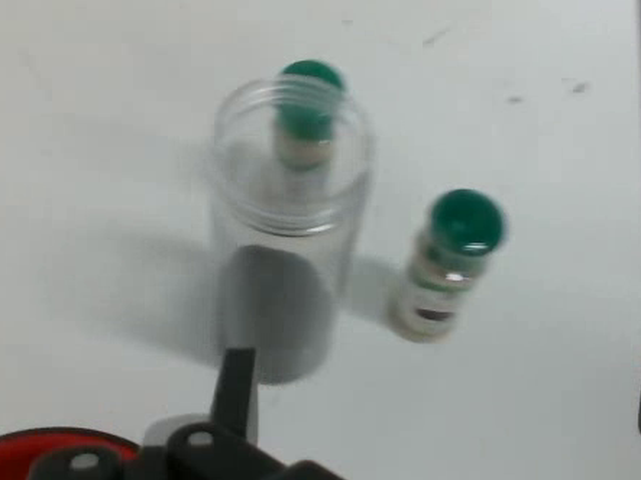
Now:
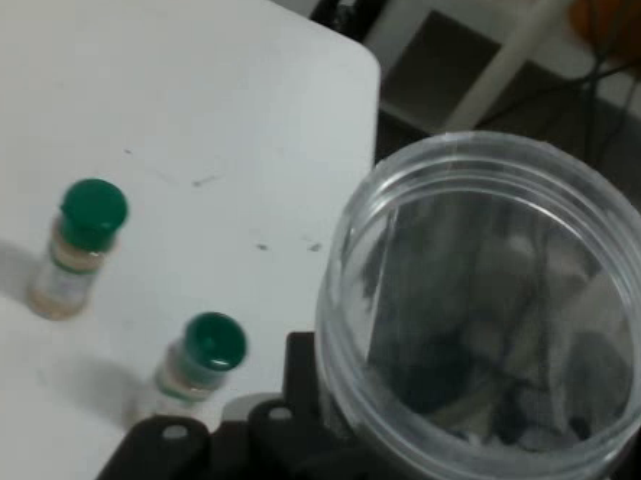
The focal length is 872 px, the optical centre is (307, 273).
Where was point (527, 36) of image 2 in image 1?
out of view
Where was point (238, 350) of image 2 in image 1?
[494, 230]
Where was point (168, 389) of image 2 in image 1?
[425, 282]
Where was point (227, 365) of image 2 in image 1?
[485, 248]
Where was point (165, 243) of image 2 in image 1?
[401, 117]
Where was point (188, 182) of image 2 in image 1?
[418, 42]
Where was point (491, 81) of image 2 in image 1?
out of view
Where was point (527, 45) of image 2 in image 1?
out of view
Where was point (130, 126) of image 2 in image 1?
out of view
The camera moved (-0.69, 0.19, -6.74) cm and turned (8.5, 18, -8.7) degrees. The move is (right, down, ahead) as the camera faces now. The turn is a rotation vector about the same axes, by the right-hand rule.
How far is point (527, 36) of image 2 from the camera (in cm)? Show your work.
Match in image 1: out of view, so can't triangulate
Estimated depth ≈ 117.3 cm
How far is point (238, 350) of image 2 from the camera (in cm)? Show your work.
Match in image 1: (494, 230)
Lens distortion: small
Corrected for the turn = (494, 230) rotated by (-8.5, -18, 8.7) degrees = (212, 368)
Disparity in x = 212 − 238 = -26 px
Pixels from centre = 212 − 307 = -95 px
Depth = (focal length × move right − pixels from centre × move ahead) ÷ disparity = (872 × (-0.69) − (-95) × (-6.74)) ÷ (-26) = (-601.68 − 640.3) ÷ (-26) = -1241.98 ÷ (-26) = 47.8 cm
